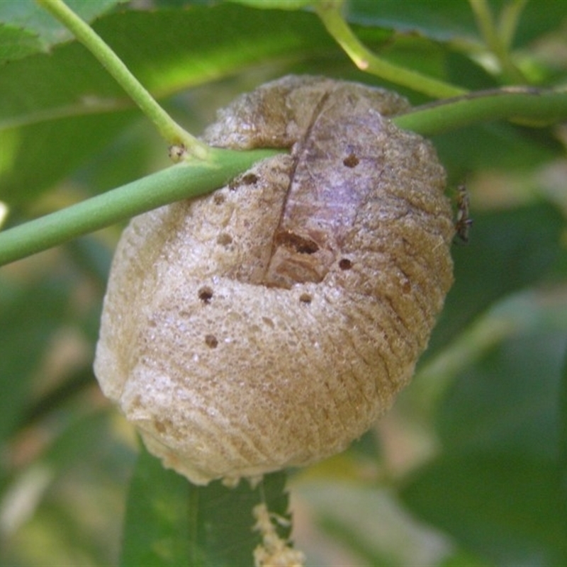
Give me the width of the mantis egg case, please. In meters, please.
0.019m
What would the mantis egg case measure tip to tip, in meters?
0.028m
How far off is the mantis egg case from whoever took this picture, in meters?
0.092m
